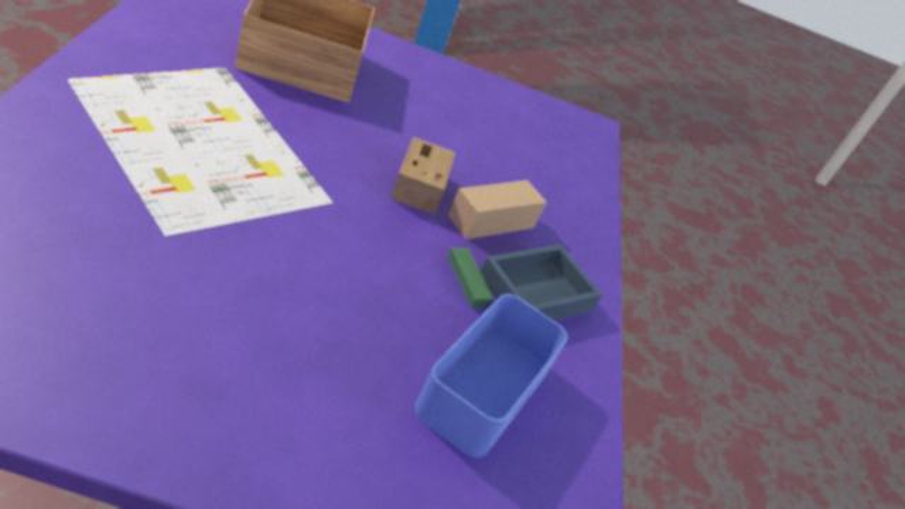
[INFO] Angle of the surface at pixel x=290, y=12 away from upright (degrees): 0
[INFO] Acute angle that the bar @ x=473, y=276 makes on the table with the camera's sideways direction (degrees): 70
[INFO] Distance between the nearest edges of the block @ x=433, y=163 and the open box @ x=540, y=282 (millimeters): 111
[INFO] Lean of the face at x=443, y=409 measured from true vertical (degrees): 0
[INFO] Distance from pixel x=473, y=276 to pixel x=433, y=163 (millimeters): 181
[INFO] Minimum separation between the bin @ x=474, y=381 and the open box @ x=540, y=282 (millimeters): 22
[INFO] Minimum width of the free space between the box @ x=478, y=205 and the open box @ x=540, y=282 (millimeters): 60
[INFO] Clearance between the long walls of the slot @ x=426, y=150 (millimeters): 14
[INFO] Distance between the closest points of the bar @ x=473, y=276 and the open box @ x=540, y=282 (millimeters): 7
